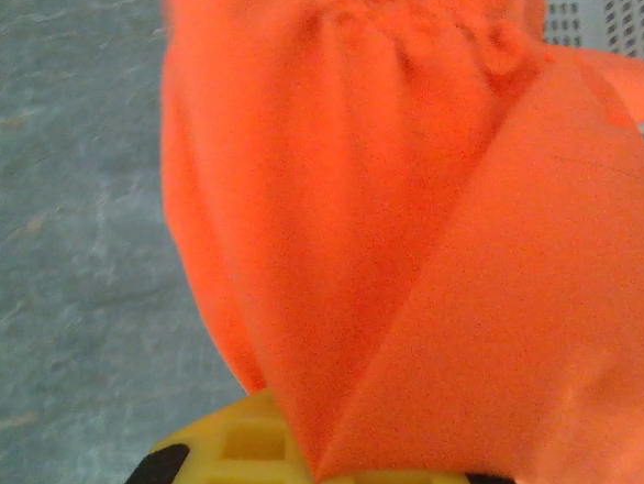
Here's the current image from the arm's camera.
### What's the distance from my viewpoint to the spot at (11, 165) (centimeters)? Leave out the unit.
38.8

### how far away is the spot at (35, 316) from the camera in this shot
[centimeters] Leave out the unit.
37.5

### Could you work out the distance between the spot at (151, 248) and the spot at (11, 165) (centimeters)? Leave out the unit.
15.5

